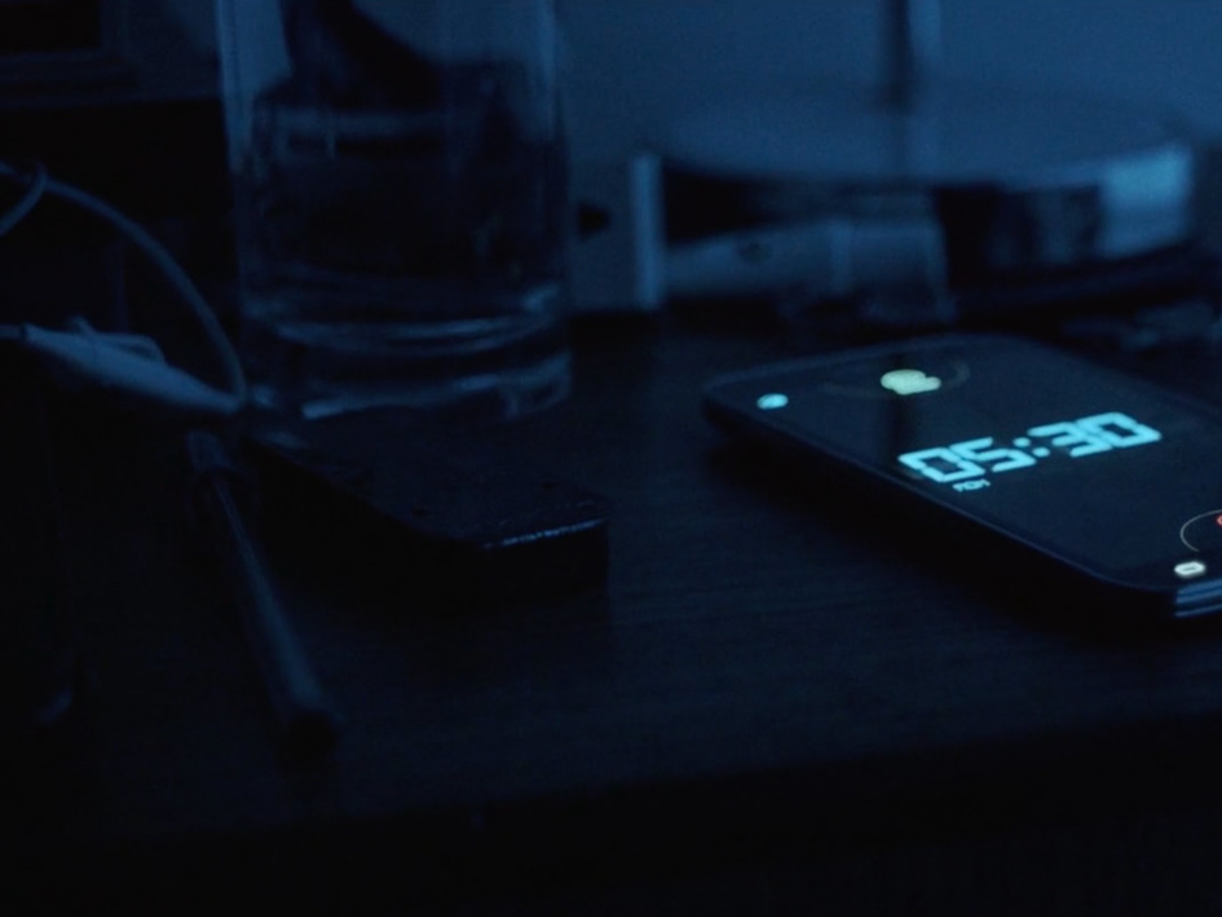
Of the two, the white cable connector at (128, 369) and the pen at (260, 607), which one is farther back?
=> the white cable connector
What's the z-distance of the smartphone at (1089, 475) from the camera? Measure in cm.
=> 58.3cm
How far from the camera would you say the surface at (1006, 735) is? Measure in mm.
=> 497mm
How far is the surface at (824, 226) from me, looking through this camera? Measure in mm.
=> 775mm
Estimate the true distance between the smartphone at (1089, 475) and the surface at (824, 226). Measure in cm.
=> 20.9cm
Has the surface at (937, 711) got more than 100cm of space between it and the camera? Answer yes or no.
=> no
